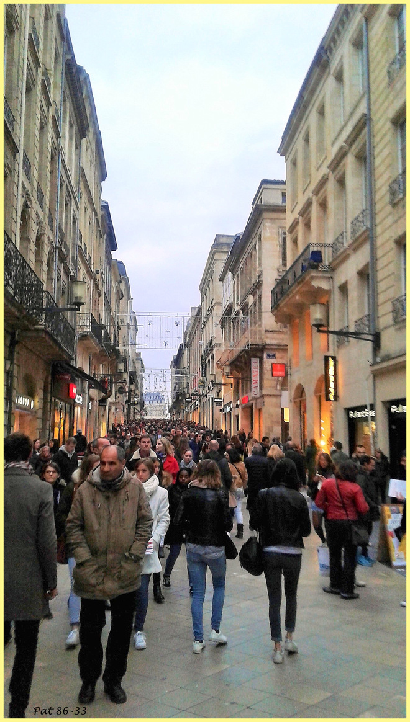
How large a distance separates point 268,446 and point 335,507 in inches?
496

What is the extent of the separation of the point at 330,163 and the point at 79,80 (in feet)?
43.6

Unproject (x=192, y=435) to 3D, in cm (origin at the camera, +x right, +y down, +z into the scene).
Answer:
(-59, 341, 2727)

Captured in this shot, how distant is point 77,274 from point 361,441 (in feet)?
58.5

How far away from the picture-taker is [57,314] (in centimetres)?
2100

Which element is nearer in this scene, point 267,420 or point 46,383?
point 46,383

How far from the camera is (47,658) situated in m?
5.46

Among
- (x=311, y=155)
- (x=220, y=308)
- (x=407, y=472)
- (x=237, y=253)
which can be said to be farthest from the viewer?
(x=220, y=308)

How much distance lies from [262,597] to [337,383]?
1392 cm

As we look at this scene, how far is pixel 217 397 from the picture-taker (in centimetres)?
5859

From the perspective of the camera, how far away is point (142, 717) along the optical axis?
4301 mm

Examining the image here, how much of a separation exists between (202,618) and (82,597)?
2460 millimetres

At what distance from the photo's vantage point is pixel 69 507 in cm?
614

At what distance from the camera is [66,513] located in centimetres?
611

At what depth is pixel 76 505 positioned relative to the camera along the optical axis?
468 centimetres

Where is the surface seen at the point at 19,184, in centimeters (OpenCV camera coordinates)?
(-514, -490, 1644)

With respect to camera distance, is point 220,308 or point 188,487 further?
point 220,308

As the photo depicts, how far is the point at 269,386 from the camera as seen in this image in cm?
3447

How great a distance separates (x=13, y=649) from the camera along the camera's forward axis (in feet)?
18.7

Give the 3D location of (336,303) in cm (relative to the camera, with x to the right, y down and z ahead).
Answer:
(479, -210, 2164)

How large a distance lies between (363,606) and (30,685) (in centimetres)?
451

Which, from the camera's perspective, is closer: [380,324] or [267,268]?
[380,324]

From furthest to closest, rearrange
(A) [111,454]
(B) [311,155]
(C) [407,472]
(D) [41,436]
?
(B) [311,155], (D) [41,436], (C) [407,472], (A) [111,454]
